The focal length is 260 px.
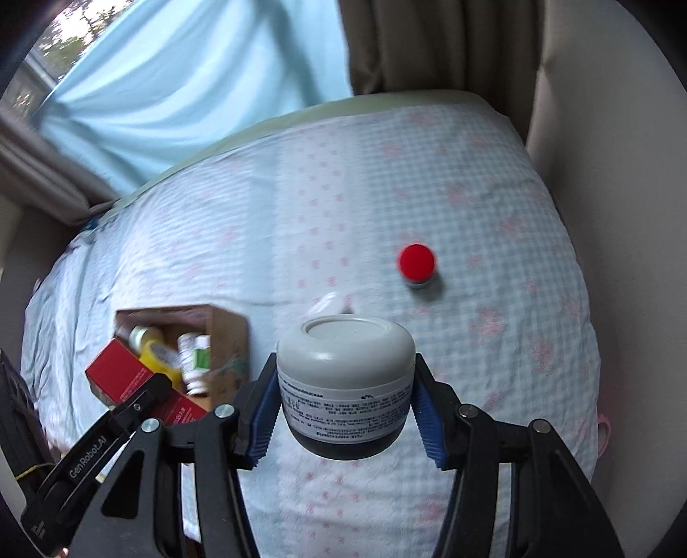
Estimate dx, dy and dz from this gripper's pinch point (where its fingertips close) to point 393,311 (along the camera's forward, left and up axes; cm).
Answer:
(23.8, -7.0, 1.1)

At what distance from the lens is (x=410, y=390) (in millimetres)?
92

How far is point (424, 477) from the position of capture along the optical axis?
28.3 cm

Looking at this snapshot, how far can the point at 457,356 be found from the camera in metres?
0.325

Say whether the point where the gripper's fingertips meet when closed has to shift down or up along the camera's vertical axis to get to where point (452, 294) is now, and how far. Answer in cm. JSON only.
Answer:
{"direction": "up", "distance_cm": 3.4}

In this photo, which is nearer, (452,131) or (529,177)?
(529,177)

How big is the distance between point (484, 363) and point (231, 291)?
0.429 m

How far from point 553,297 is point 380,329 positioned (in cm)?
36.2

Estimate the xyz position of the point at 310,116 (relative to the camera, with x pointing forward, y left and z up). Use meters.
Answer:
(0.528, 0.081, 0.425)

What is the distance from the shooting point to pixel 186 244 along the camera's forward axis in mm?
519

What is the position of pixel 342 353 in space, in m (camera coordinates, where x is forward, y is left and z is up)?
(0.080, 0.000, -0.019)

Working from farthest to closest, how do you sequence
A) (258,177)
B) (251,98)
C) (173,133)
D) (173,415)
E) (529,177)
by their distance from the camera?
(173,133) → (251,98) → (258,177) → (529,177) → (173,415)

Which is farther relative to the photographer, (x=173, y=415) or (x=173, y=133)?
(x=173, y=133)

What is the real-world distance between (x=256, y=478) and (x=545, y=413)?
0.460 m

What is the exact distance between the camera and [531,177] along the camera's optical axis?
36.9 cm

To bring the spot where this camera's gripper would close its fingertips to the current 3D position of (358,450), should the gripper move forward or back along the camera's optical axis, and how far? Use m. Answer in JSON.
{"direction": "back", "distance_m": 0.048}

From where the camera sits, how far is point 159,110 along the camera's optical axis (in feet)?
1.985

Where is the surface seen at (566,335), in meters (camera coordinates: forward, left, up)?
(0.280, -0.328, -0.063)

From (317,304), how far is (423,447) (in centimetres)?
26.1

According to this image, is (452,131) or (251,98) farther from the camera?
(251,98)

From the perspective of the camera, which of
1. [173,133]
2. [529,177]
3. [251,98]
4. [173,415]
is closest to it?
[173,415]

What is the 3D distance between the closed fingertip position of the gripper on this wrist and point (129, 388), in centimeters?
17.1

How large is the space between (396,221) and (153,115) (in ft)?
3.268

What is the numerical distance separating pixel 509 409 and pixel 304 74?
98.2cm

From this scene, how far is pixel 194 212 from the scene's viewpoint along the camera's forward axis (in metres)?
0.541

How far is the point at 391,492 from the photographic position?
286 millimetres

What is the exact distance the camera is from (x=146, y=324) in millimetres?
460
